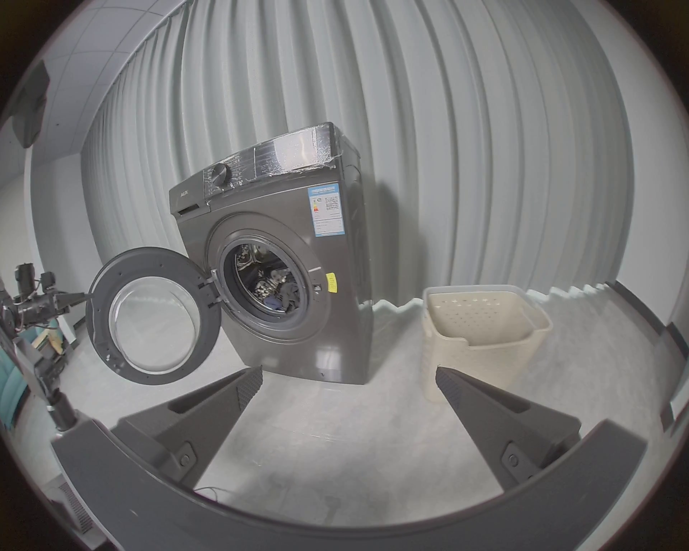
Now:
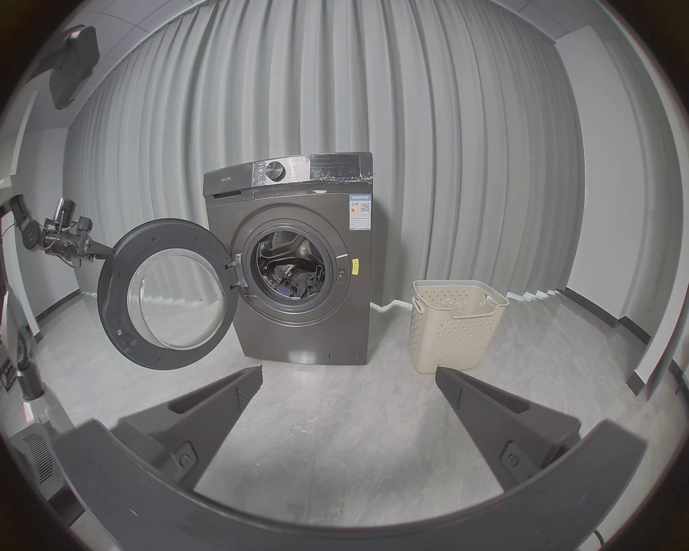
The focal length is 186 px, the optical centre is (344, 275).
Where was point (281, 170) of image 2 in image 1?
[225, 173]
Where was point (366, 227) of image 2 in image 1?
[338, 231]
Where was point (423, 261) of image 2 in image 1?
[446, 254]
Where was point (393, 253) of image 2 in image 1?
[408, 246]
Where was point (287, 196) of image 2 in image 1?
[241, 202]
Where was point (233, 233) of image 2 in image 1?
[203, 249]
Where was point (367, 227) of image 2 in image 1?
[339, 230]
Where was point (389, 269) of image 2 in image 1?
[405, 266]
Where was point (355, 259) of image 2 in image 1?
[330, 274]
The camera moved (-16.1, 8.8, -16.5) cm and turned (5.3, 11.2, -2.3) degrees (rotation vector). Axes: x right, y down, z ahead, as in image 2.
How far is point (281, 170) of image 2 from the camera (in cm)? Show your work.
Same point in image 1: (225, 173)
Lens distortion: too large to triangulate
Depth: about 50.4 cm
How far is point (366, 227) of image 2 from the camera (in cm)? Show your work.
Same point in image 1: (338, 231)
Lens distortion: small
With the camera's turn undone = (338, 231) rotated by (-5.3, -11.2, 2.3) degrees = (303, 247)
Shift in x = 303 - 366 = -63 px
Pixels from centre = 303 - 344 = -41 px
Depth = (focal length * move right - pixels from centre * move ahead) / shift = (186 * (-16.1) - (-41) * (-16.5)) / (-63) = (-2994.6 - 676.5) / (-63) = -3671.1 / (-63) = 58.3 cm
